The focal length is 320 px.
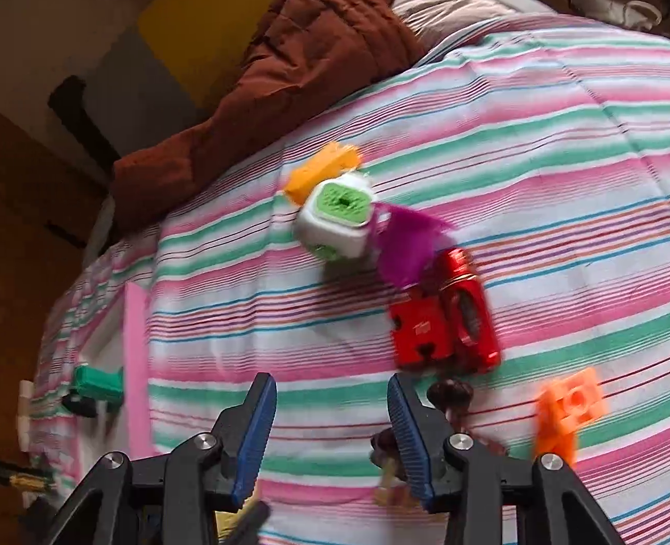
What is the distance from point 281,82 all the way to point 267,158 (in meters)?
0.10

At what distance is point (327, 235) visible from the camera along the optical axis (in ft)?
0.64

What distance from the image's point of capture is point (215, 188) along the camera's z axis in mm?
380

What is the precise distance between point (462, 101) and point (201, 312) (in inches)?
12.58

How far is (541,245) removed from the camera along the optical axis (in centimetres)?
16.9

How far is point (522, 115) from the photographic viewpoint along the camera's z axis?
0.705ft

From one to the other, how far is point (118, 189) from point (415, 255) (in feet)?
1.37

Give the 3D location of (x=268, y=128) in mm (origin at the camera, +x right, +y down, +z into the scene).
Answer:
(-77, -171, 344)

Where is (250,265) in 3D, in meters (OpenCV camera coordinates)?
(-0.076, -0.007, 0.280)

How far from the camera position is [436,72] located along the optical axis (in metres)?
0.28

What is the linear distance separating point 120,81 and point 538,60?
1.06 m

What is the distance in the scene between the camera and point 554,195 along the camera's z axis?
0.578 ft

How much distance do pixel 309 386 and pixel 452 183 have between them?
17.8cm

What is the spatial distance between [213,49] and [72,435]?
94.4 centimetres

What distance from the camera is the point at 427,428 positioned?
80 millimetres

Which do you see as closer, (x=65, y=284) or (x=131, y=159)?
(x=131, y=159)

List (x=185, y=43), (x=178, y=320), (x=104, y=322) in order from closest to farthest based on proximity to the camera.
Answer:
(x=178, y=320) → (x=104, y=322) → (x=185, y=43)

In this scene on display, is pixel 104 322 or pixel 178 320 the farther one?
pixel 104 322

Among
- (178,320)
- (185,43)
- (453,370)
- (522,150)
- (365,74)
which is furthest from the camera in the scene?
(185,43)

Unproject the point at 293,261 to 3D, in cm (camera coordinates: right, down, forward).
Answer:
(-3.4, -0.9, 25.9)

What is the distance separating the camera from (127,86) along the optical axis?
2.334ft

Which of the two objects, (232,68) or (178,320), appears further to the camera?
(232,68)

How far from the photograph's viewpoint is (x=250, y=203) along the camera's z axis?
1.065 ft
